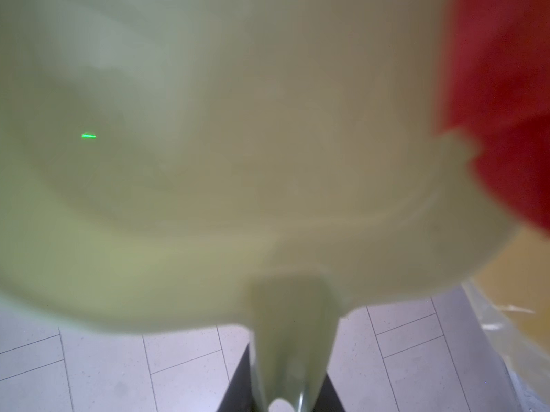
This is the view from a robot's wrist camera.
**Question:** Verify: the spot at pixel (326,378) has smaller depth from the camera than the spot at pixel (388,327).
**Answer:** yes

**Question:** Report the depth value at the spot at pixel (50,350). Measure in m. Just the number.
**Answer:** 0.364

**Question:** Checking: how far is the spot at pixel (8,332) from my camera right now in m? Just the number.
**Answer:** 0.365

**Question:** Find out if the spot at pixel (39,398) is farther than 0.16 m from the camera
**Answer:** yes

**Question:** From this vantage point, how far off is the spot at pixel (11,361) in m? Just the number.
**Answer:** 0.359

